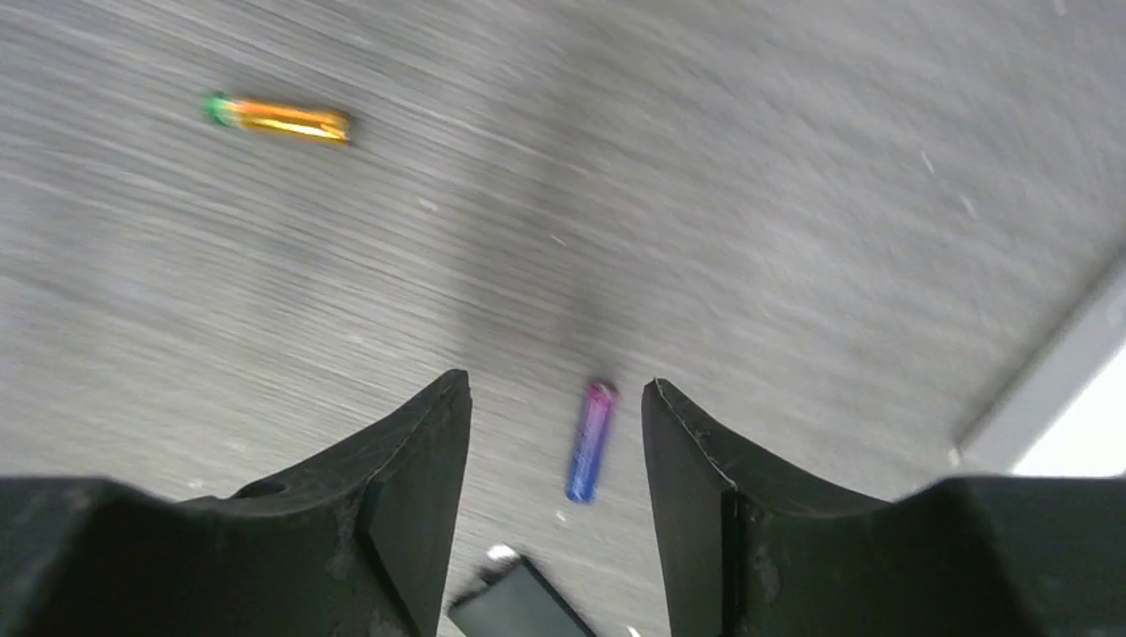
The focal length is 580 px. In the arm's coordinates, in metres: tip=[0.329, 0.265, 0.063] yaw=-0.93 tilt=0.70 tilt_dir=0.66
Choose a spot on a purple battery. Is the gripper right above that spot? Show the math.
Purple battery: at (599, 398)
Where the gripper would land: (559, 342)
Gap right in the picture ≈ 0.015 m
Gap up in the picture ≈ -0.020 m
Picture right, in the arm's axes = (cos(yaw), sin(yaw)) = (cos(-0.93), sin(-0.93)) = (0.598, -0.802)
Picture up, in the arm's axes = (-sin(yaw), cos(yaw)) = (0.802, 0.598)
Move = gap right · picture right + gap up · picture up = 0.015 · (0.598, -0.802) + (-0.020) · (0.802, 0.598) = (-0.007, -0.024) m
Goal = tip + move = (0.329, 0.265) + (-0.007, -0.024) = (0.322, 0.241) m
Length of the move = √((-0.007)² + (-0.024)²) = 0.025 m
Lined up (within 0.02 m)? 0.025 ≥ 0.02, so no
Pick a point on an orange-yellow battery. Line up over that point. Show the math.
Orange-yellow battery: at (318, 125)
Where the gripper would land: (559, 342)
Gap right in the picture ≈ -0.074 m
Gap up in the picture ≈ 0.070 m
Picture right, in the arm's axes = (cos(yaw), sin(yaw)) = (cos(-0.93), sin(-0.93)) = (0.598, -0.802)
Picture up, in the arm's axes = (-sin(yaw), cos(yaw)) = (0.802, 0.598)
Move = gap right · picture right + gap up · picture up = -0.074 · (0.598, -0.802) + 0.070 · (0.802, 0.598) = (0.012, 0.101) m
Goal = tip + move = (0.329, 0.265) + (0.012, 0.101) = (0.341, 0.366) m
Length of the move = √(0.012² + 0.101²) = 0.102 m
Lined up before moving (within 0.02 m)? 0.102 ≥ 0.02, so no
